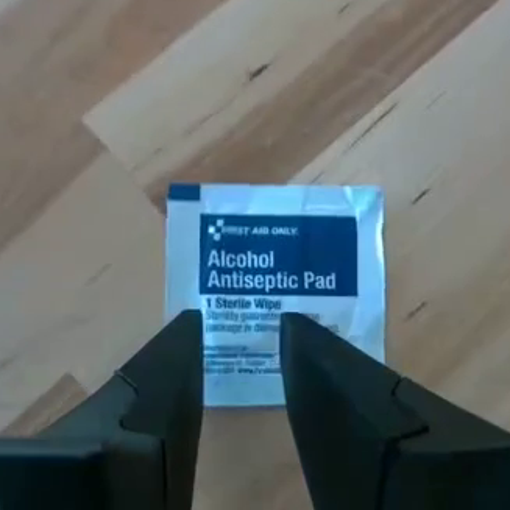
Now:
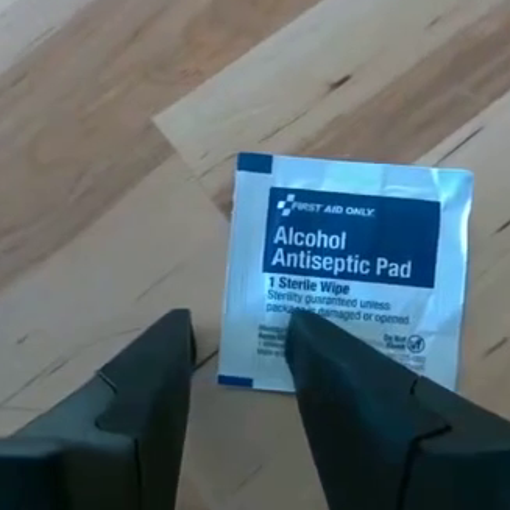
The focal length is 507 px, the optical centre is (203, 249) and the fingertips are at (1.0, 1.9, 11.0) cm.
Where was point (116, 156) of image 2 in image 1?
[48, 157]
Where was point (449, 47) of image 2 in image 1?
[361, 31]
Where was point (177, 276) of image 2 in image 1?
[113, 272]
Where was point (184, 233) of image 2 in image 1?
[120, 228]
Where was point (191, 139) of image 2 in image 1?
[120, 135]
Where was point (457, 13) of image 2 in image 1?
out of view
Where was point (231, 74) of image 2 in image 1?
[154, 70]
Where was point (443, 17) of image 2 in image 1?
[354, 2]
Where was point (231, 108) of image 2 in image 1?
[157, 102]
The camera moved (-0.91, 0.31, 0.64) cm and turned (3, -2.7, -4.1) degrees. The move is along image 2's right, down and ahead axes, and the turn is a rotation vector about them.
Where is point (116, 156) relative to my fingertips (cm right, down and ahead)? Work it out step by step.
In image 1: (48, 157)
Lens distortion: small
With the camera's turn undone = (48, 157) rotated by (-3, 2.7, 4.1) degrees = (81, 175)
Parallax in x = 81 - 116 = -35 px
Pixels from centre = 81 - 203 = -122 px
Depth = (focal length · move right - pixels from centre · move ahead) / parallax = (507 · (-0.91) - (-122) · 0.64) / (-35) = (-461.37 - (-78.08)) / (-35) = -383.29 / (-35) = 11.0 cm
Right of the camera = (x - centre x) · depth / focal length = (116 - 203) · 11.0 / 507 = -1.9 cm
Down from the camera = (y - centre y) · depth / focal length = (156 - 249) · 11.0 / 507 = -2.0 cm
Offset = (right, down, depth) - fingertips = (-1.9, -2.0, 11.0) - (1.0, 1.9, 11.0) = (-2.9, -3.9, 0.0) cm
Between the fingers? no
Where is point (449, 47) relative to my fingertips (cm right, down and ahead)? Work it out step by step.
In image 1: (361, 31)
Lens distortion: small
With the camera's turn undone = (361, 31) rotated by (-3, 2.7, 4.1) degrees = (398, 71)
Parallax in x = 398 - 449 = -51 px
Pixels from centre = 398 - 203 = 195 px
Depth = (focal length · move right - pixels from centre · move ahead) / parallax = (507 · (-0.91) - 195 · 0.64) / (-51) = (-461.37 - 124.8) / (-51) = -586.17 / (-51) = 11.5 cm
Right of the camera = (x - centre x) · depth / focal length = (449 - 203) · 11.5 / 507 = 5.6 cm
Down from the camera = (y - centre y) · depth / focal length = (47 - 249) · 11.5 / 507 = -4.6 cm
Offset = (right, down, depth) - fingertips = (5.6, -4.6, 11.5) - (1.0, 1.9, 11.0) = (4.6, -6.5, 0.5) cm
Between the fingers? no
